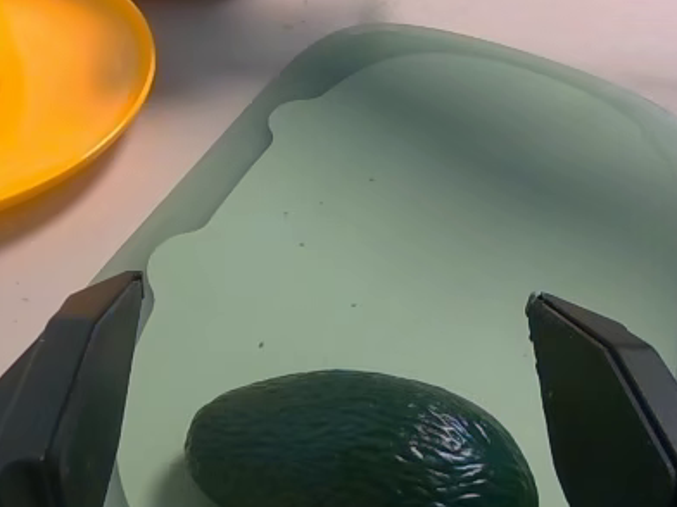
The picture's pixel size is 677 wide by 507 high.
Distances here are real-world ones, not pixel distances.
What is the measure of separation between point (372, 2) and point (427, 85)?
8.6 cm

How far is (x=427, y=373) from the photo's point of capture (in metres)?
0.246

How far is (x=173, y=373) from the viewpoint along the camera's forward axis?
0.778 feet

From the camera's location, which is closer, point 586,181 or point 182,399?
point 182,399

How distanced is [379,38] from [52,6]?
17.8cm

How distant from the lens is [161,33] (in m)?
0.371

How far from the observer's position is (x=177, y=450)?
0.717ft

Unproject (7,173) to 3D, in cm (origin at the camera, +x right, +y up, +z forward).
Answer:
(-14.2, 3.5, 28.3)

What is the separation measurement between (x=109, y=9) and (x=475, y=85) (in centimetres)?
19.6

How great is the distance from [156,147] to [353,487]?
0.208 m

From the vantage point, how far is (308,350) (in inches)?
9.76

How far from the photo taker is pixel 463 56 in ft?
1.264

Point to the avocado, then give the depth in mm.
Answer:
[366,475], 156 mm

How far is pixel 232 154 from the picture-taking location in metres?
0.316

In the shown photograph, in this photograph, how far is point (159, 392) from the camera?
0.232 meters

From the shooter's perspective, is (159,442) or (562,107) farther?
(562,107)

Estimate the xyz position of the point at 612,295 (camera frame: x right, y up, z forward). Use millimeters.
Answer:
(107, -17, 279)
